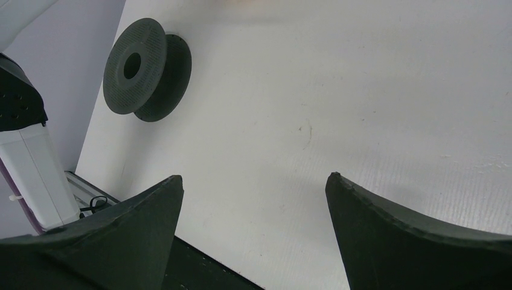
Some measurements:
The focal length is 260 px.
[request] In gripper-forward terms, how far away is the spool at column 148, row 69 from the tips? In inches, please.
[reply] Roughly 13.1 inches.
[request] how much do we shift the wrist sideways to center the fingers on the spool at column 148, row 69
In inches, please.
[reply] For the spool at column 148, row 69: 7.7 inches left.
